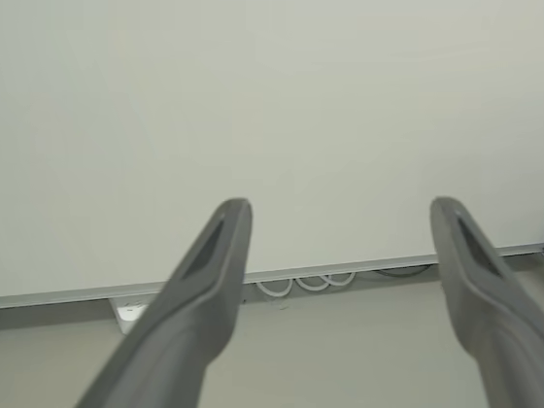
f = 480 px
Estimate how far from the lens the spot at pixel <189, 166> is. Roughly is fine.
About 648 mm
How far away from the viewer does the spot at pixel <221, 132> sit? Roughly is fine.
About 627 mm
What distance separates the spot at pixel <73, 252> from the spot at pixel <229, 180>? Roughly is fine.
About 234 mm
How much distance separates the camera from the spot at pixel <131, 49>? Roughly is fine.
About 562 mm
